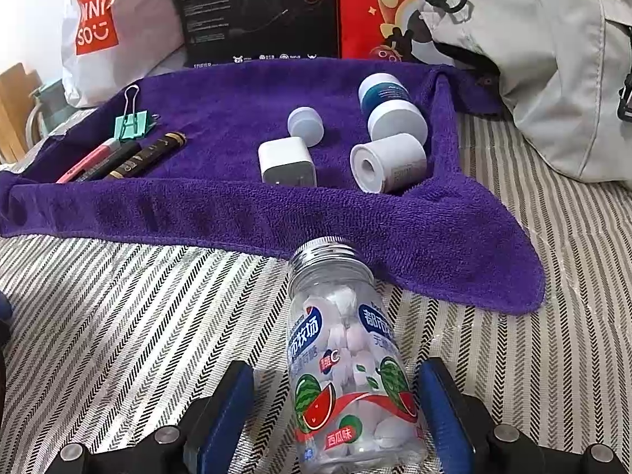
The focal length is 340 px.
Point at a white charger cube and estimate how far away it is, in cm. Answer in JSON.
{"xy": [287, 162], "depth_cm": 16.2}
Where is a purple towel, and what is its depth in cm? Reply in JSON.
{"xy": [445, 238], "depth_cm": 12.4}
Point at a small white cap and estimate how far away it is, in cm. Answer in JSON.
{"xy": [305, 124], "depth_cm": 20.7}
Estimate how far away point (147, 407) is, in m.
0.115
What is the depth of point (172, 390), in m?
0.120
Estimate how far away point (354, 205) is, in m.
0.128
